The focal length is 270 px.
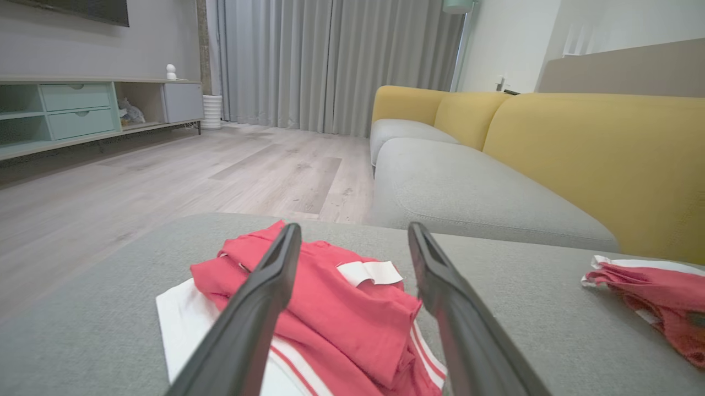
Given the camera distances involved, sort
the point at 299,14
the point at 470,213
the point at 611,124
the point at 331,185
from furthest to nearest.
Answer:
1. the point at 299,14
2. the point at 331,185
3. the point at 611,124
4. the point at 470,213

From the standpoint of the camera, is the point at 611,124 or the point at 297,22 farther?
the point at 297,22

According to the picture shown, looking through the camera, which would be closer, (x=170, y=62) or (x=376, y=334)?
(x=376, y=334)

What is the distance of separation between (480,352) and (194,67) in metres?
3.574

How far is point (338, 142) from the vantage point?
3.061 meters

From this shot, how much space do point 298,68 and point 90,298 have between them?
3.609 meters

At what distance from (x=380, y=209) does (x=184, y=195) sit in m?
1.087

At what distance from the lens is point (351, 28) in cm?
313.4

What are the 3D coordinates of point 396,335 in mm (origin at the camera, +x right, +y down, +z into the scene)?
(31, 90, 194)

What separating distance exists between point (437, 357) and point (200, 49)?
340.5 cm

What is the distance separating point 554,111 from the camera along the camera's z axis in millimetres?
1019

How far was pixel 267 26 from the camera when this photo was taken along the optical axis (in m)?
3.152

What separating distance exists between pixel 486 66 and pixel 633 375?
8.968 feet

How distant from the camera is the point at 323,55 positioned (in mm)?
3252

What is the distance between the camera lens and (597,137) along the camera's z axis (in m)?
0.794

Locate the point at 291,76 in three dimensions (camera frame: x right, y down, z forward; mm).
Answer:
(-772, -1679, 3357)

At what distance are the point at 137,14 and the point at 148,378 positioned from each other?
3023mm

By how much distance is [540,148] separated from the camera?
1054mm

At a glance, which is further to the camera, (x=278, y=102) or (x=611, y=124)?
(x=278, y=102)

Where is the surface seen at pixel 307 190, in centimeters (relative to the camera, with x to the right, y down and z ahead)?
(-26.6, -11.8, 157.9)

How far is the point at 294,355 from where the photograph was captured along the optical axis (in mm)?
188

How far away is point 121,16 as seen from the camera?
186.0 cm

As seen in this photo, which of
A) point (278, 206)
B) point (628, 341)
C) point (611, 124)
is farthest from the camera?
point (278, 206)
